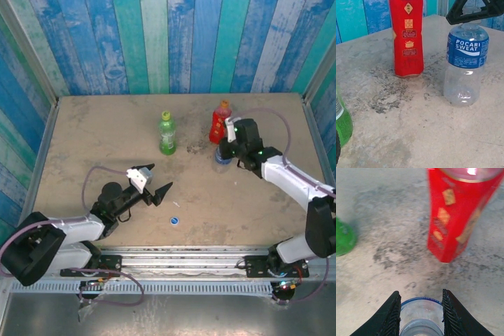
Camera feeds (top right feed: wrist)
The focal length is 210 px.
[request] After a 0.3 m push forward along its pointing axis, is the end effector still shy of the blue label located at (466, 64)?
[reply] nope
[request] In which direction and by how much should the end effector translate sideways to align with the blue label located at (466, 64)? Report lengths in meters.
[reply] 0.053 m right
